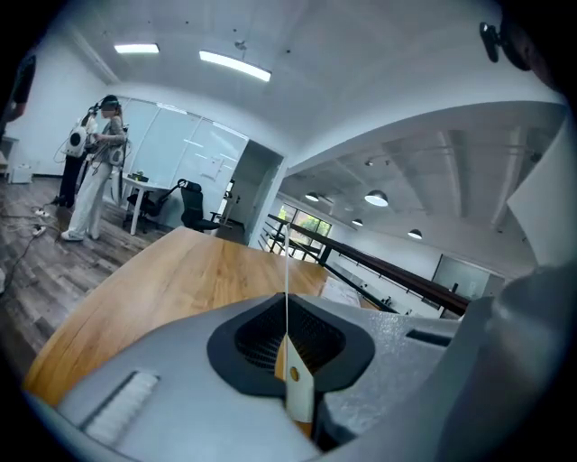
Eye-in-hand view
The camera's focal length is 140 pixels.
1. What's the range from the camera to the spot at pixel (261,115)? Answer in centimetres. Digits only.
246.4
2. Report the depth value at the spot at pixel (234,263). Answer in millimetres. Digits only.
545
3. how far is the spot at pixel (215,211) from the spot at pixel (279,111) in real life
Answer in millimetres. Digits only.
2668
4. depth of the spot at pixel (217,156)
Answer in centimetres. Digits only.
238.2
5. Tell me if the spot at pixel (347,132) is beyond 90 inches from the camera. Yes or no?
no
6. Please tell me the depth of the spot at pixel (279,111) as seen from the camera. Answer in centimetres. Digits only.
253.5
